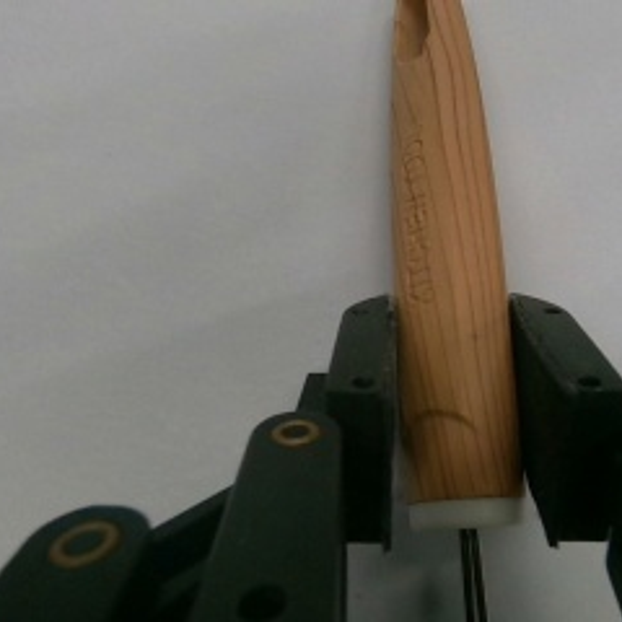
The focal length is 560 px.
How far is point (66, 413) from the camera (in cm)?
10.8
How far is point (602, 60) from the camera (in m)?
0.14
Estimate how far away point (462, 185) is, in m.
0.10
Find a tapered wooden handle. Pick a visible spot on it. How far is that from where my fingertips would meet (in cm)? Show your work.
Where the fingertips would meet: pixel (441, 321), depth: about 11.2 cm
Tapered wooden handle: pixel (457, 403), depth: about 8.7 cm
Forward = object depth - fingertip depth = 8.7 - 11.2 = -2.5 cm
Right of the fingertips: about 0.0 cm
Down from the fingertips: about 1.2 cm
Distance = sqrt(forward^2 + right^2 + down^2) = sqrt((-2.5)^2 + 0.0^2 + 1.2^2) = 2.8 cm
